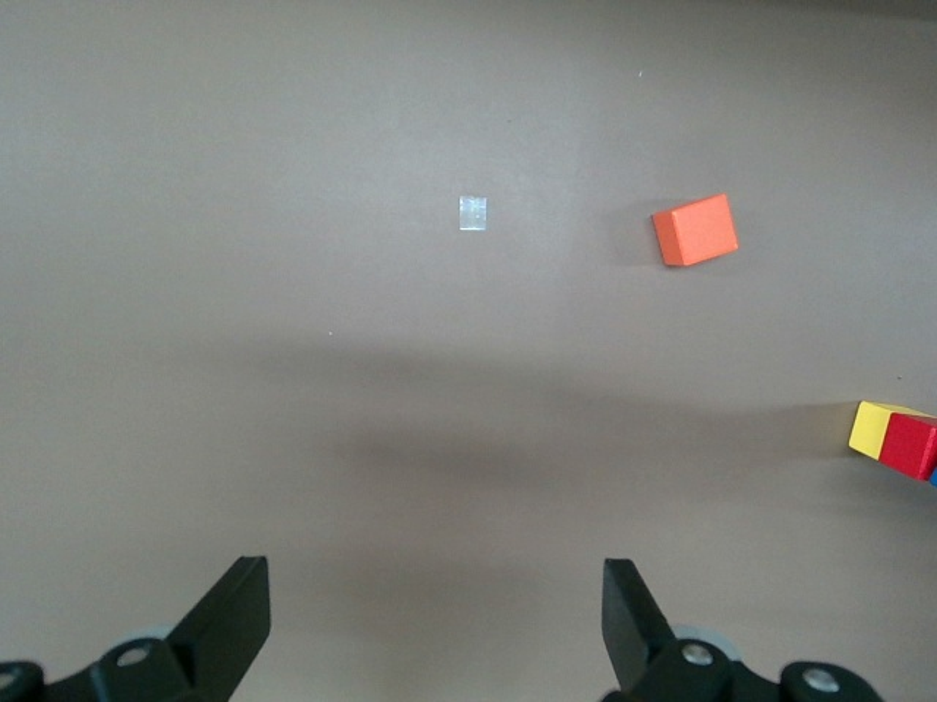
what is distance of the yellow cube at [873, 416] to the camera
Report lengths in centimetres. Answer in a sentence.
From the viewpoint of this photo, the yellow cube at [873, 416] is 54.4 cm away.
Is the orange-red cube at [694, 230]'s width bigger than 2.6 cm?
yes
